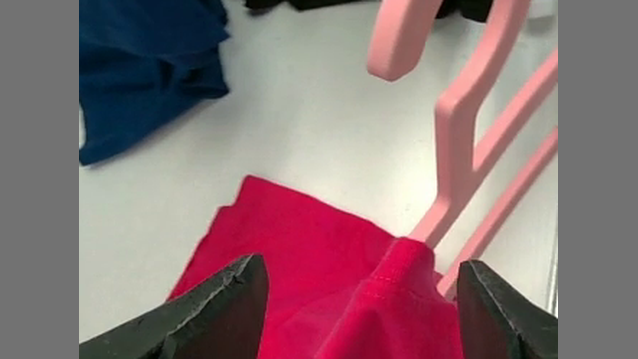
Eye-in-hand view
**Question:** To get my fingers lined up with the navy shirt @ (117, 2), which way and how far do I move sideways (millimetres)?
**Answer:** 187 mm to the left

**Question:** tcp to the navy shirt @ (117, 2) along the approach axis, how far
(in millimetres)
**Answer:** 290 mm

